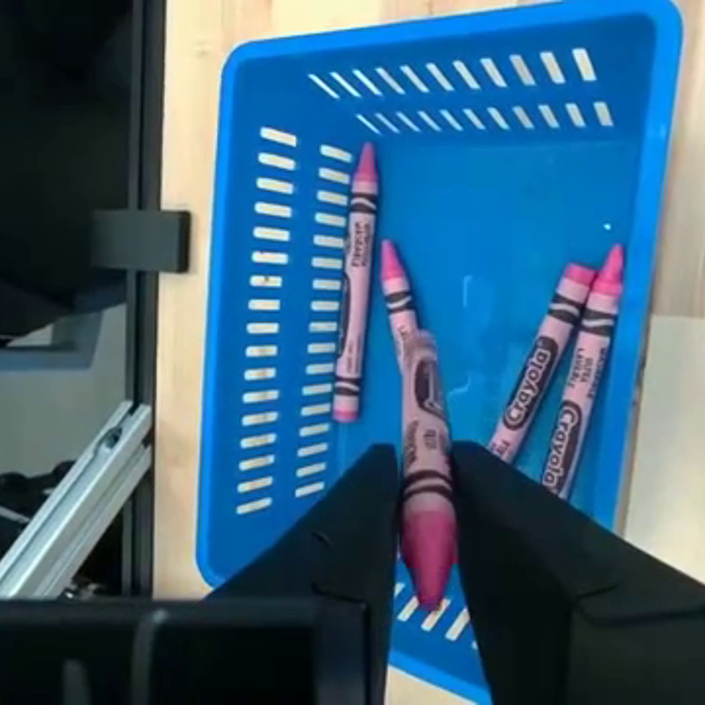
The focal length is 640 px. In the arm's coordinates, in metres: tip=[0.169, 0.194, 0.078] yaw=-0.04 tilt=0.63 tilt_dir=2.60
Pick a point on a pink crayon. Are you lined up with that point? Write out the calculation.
Pink crayon: pixel (427, 461)
Spot straight below the gripper: (563, 406)
Error right in the image ≈ 0.004 m
Error up in the image ≈ 0.002 m
Image right, in the arm's axes = (cos(yaw), sin(yaw)) = (cos(-0.04), sin(-0.04)) = (0.999, -0.040)
Image up, in the arm's axes = (-sin(yaw), cos(yaw)) = (0.040, 0.999)
Move = error right × image right + error up × image up = 0.004 × (0.999, -0.040) + 0.002 × (0.040, 0.999) = (0.004, 0.002) m
Goal = tip + move = (0.169, 0.194) + (0.004, 0.002) = (0.173, 0.196) m
Length of the move = √(0.004² + 0.002²) = 0.004 m
Lined up (within 0.02 m)? 0.004 < 0.02, so yes
